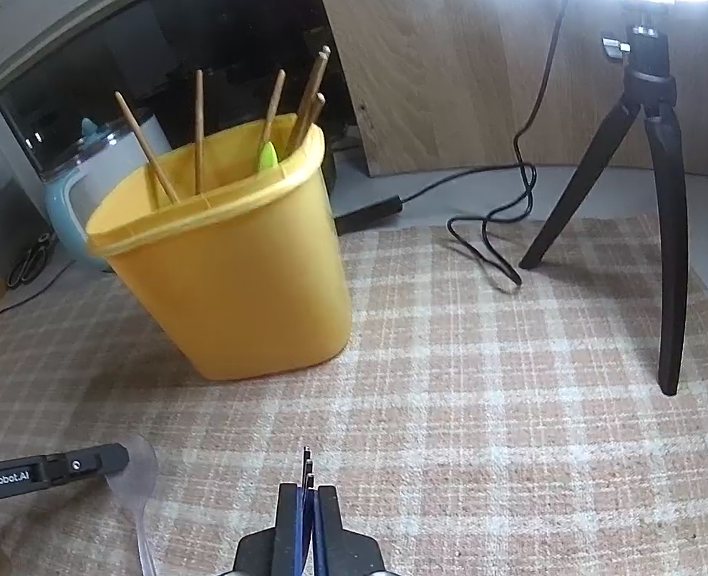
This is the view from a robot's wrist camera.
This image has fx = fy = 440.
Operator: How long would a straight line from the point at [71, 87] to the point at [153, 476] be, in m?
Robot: Just about 0.652m.
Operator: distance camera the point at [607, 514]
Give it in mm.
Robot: The depth is 177mm.
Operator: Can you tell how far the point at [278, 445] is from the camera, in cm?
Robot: Estimated at 25.2cm.
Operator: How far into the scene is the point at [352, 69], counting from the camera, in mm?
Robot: Roughly 444mm from the viewpoint.
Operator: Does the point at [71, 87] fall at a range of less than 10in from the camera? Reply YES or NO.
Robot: NO
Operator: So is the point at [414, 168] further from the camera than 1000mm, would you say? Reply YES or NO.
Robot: NO
